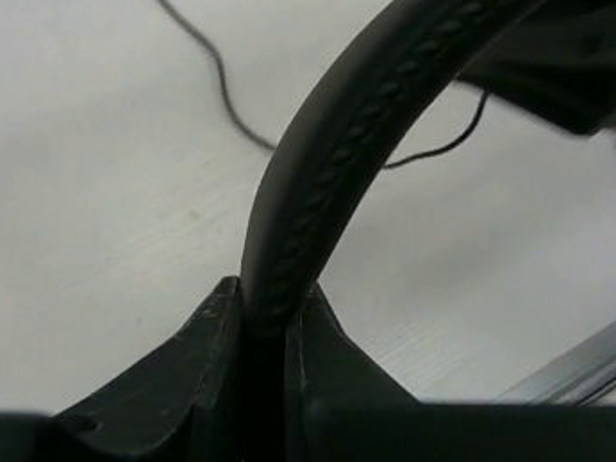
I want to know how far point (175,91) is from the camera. ~480 millimeters.
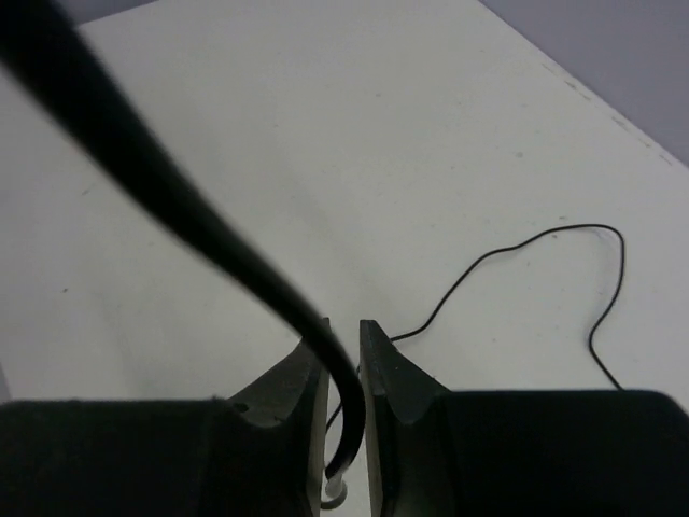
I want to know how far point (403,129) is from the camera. ~486 millimeters.
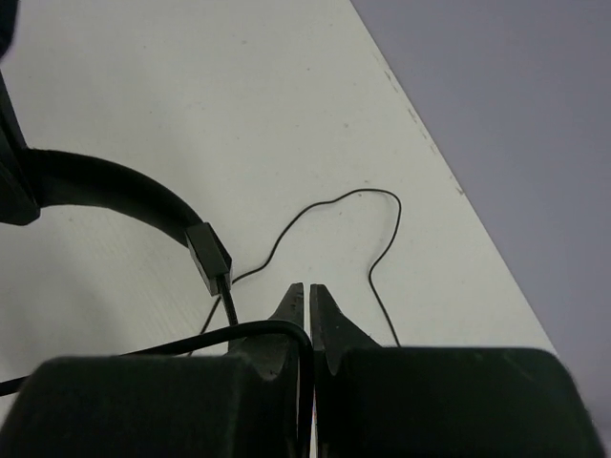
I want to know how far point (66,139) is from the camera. ~369 millimeters.
